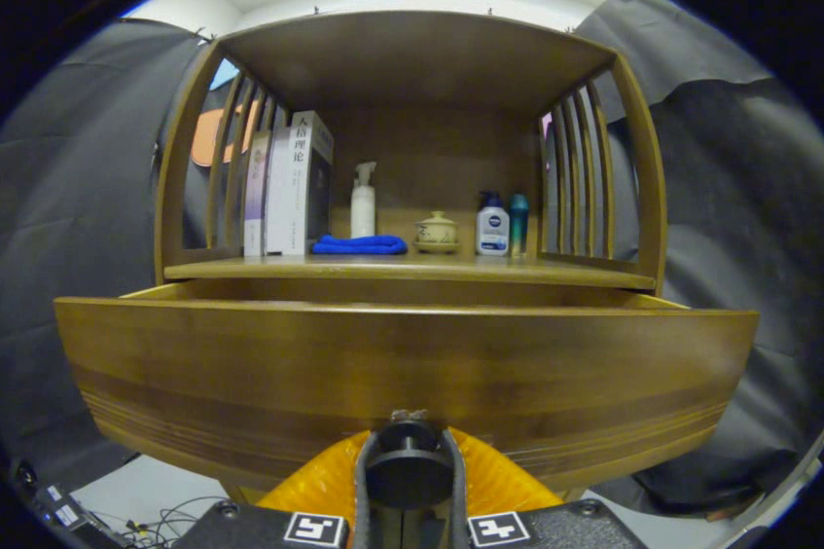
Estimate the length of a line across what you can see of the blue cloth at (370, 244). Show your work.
Actual span: about 13.7 cm
Endpoints: (315, 244), (406, 244)
Apparent span = 406 - 315 = 91 px
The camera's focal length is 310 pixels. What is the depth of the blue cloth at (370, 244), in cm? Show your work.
Depth = focal length * actual span / apparent span = 310 * 13.7 / 91 = 46.7 cm
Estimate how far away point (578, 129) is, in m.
0.380
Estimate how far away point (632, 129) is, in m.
0.230
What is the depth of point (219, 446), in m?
0.146
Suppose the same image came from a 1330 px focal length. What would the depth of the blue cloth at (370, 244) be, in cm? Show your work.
Depth = focal length * actual span / apparent span = 1330 * 13.7 / 91 = 200.2 cm
